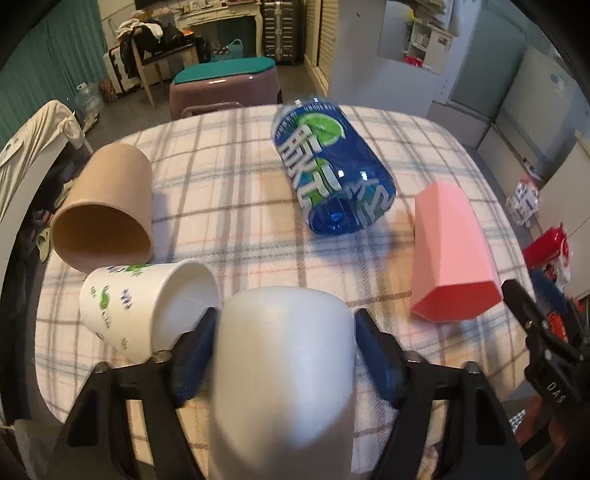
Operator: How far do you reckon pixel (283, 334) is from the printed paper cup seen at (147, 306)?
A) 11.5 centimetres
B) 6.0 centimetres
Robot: B
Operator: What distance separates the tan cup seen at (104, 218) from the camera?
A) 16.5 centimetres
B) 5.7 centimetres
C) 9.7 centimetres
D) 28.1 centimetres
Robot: A
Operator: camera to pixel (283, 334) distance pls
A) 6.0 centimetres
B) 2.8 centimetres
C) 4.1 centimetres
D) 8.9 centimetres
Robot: D
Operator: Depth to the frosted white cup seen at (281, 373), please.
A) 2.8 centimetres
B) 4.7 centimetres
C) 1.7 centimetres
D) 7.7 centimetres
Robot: D
